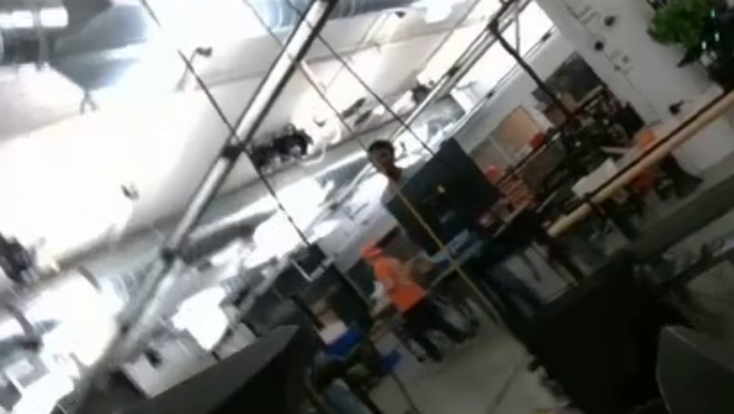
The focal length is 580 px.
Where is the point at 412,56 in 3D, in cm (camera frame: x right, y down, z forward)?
(35.3, -111.2, 436.4)

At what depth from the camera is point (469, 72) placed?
420.1 centimetres

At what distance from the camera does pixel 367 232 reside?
470.7 centimetres

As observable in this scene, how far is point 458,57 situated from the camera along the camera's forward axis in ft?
13.99

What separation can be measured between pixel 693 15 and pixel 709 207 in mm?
861

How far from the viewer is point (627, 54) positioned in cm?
327.2

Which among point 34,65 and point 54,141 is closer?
point 34,65

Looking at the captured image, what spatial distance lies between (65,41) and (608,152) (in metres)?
2.46

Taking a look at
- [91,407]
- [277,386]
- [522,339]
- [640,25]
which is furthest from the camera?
[91,407]

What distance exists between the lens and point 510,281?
11.212ft

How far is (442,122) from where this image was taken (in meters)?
4.24

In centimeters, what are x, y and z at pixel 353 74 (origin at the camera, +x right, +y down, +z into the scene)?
(-7.8, -94.3, 425.1)

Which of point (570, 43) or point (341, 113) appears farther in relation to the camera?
point (341, 113)

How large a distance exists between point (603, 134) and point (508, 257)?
2.934 feet

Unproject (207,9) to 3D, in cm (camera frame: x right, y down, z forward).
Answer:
(-71.9, -90.0, 282.4)

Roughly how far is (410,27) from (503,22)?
2.319 ft

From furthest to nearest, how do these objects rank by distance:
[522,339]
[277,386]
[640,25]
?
[640,25] → [522,339] → [277,386]

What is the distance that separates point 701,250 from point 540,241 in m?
0.92

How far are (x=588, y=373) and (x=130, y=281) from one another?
11.778ft

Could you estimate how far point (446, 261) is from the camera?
3.43 metres

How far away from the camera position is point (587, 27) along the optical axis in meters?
3.36

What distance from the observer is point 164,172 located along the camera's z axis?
4225 millimetres

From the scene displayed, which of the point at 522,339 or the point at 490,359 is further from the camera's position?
the point at 490,359
